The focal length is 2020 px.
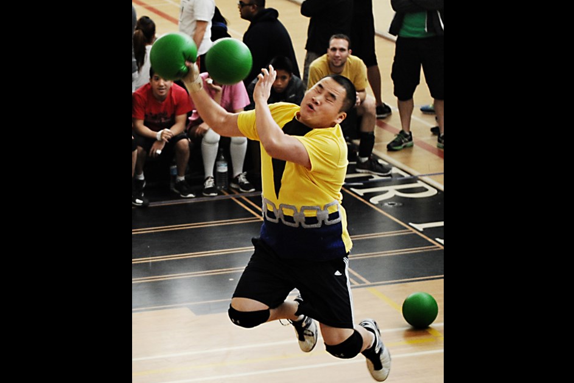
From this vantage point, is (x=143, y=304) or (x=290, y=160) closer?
(x=290, y=160)

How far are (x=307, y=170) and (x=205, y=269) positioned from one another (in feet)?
22.6

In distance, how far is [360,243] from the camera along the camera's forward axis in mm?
17546

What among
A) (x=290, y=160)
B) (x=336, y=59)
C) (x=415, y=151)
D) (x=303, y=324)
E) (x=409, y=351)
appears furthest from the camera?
(x=415, y=151)

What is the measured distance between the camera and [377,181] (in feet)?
67.1

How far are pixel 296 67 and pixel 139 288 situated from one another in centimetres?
458

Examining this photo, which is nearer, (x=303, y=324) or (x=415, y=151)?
(x=303, y=324)

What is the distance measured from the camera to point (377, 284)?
16.0m

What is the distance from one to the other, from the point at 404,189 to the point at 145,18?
3.11m

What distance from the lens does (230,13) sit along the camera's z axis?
110ft

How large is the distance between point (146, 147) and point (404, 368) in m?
6.36

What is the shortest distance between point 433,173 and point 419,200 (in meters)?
1.42

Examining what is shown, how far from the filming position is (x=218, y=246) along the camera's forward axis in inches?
687

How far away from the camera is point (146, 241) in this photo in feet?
58.1

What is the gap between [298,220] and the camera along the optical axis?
992 centimetres

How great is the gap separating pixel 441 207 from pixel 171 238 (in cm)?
288

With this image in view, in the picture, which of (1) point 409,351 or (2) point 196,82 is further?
(1) point 409,351

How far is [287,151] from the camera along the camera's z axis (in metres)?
9.30

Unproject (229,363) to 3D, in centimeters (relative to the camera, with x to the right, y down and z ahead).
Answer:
(-39, 115, 1348)

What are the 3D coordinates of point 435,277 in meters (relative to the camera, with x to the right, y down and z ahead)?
(1.19, 0.69, 16.11)

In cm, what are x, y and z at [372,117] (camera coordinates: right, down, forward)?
(85, -73, 1987)

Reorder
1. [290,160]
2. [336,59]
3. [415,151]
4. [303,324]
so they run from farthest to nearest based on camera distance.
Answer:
[415,151] → [336,59] → [303,324] → [290,160]

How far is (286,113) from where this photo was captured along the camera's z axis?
10.0 meters
